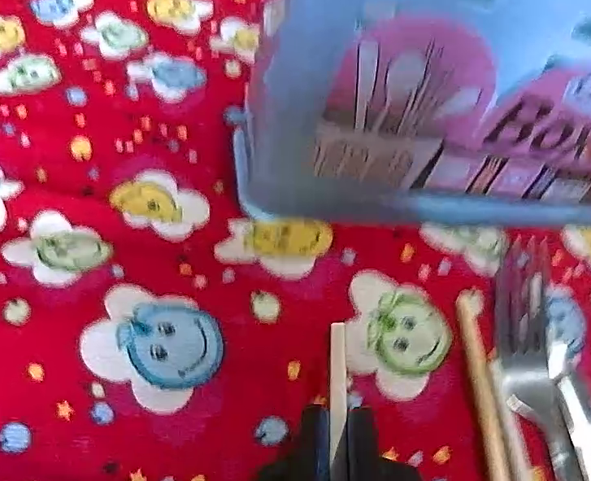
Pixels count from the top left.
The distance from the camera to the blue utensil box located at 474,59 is 0.134 m.
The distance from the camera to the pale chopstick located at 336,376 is 0.134 m.
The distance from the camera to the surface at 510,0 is 0.119 m.
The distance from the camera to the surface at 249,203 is 0.193 m.
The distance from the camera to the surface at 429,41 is 0.130 m.
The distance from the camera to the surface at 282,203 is 0.185 m.
